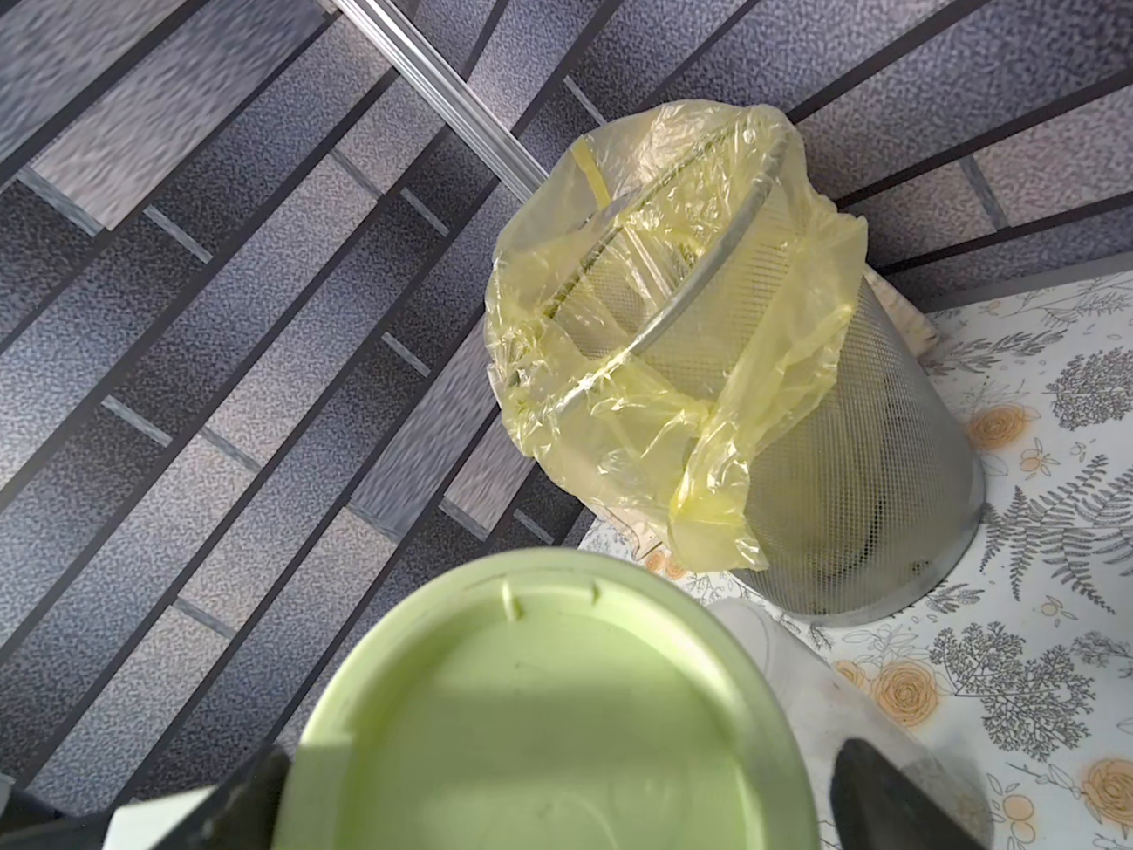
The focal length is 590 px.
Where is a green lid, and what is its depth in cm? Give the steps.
Position in the image: (549, 783)
Edge pixels: (296, 754), (799, 754)
Span in the image = 799 - 296 = 503 px
True span ≈ 7.6 cm
Depth = focal length * true span / span in the image = 590 * 7.6 / 503 = 8.9 cm
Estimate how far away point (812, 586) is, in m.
0.408
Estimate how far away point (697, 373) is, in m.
0.291
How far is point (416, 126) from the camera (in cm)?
74.5
